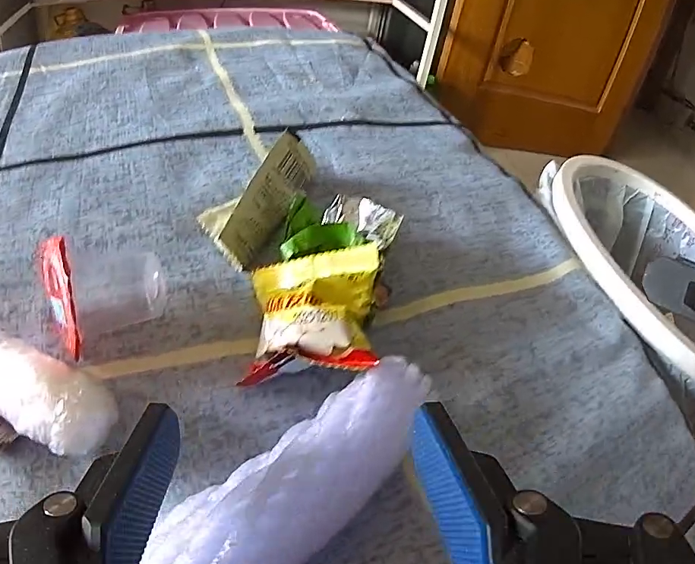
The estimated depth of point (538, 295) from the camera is 23.6 centimetres.
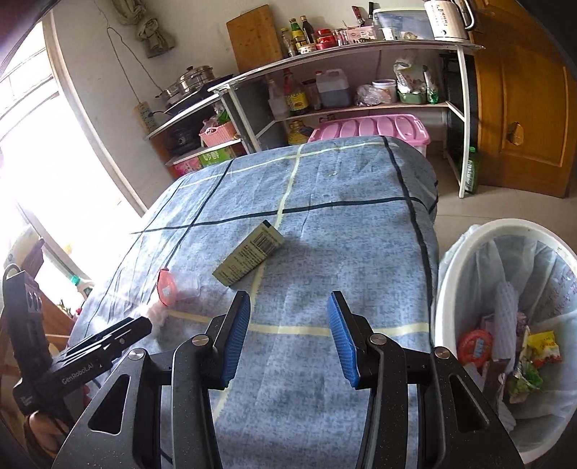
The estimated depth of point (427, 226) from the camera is 20.4 centimetres.
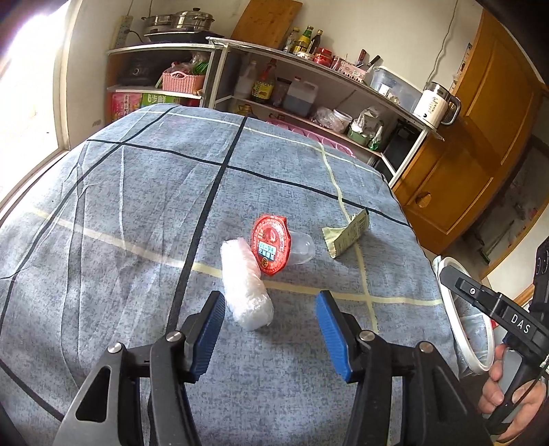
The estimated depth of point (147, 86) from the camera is 77.9 centimetres.
